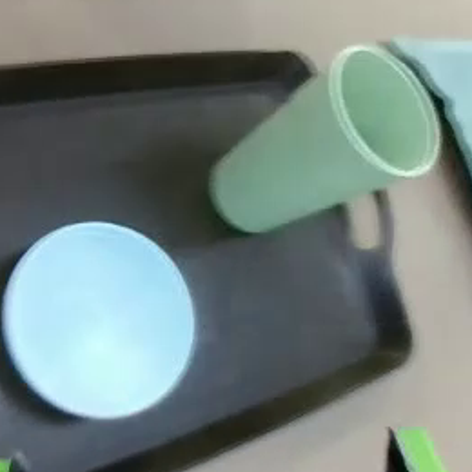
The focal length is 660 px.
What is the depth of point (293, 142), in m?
0.417
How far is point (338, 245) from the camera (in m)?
0.606
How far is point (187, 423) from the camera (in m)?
0.458
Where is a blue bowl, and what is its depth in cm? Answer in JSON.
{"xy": [97, 320], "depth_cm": 40.0}
